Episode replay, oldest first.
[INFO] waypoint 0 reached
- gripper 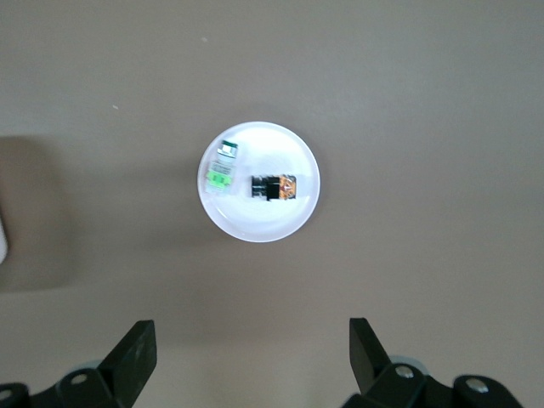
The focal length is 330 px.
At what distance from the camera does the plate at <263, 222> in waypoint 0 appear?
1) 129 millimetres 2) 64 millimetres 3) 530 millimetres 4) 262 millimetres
3
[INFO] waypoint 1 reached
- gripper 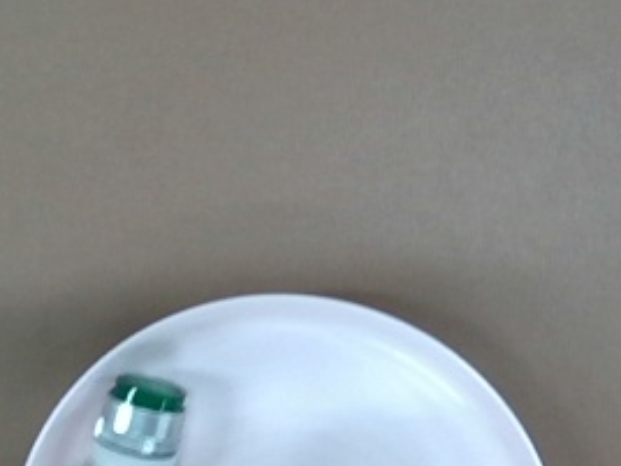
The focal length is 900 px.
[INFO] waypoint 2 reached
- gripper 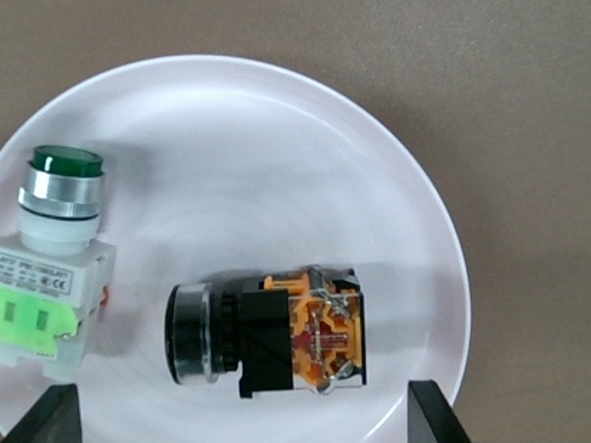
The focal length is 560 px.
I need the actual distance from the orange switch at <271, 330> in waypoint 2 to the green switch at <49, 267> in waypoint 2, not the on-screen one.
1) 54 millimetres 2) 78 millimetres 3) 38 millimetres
2
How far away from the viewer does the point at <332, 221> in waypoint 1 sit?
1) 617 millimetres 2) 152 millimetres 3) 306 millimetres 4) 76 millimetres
3
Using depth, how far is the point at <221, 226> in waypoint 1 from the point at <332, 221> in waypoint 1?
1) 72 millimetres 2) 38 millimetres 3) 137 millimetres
2
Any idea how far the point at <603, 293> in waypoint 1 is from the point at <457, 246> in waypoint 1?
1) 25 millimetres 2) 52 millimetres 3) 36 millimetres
2
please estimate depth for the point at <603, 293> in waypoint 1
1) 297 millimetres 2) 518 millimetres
1
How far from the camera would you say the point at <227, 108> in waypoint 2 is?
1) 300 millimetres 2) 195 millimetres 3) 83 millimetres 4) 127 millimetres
2
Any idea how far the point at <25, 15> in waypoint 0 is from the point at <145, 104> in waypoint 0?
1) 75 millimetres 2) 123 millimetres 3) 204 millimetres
3
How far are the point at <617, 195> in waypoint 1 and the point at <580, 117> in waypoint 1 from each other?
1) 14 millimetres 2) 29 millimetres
2
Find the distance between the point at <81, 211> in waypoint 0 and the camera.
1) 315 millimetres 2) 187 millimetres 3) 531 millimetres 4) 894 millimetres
3
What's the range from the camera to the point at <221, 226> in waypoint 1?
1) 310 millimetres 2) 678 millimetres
1
